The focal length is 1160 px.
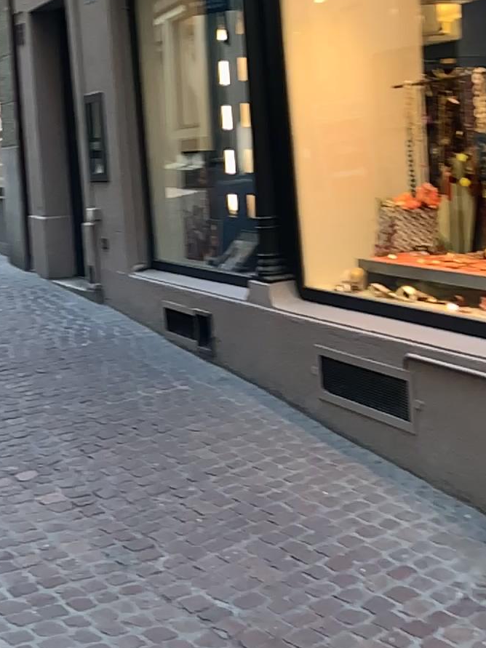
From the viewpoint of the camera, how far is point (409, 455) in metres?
4.99

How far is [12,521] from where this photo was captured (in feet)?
15.0

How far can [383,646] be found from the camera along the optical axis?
360cm

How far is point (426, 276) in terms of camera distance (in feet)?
16.2

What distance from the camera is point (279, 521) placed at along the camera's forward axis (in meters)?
4.53
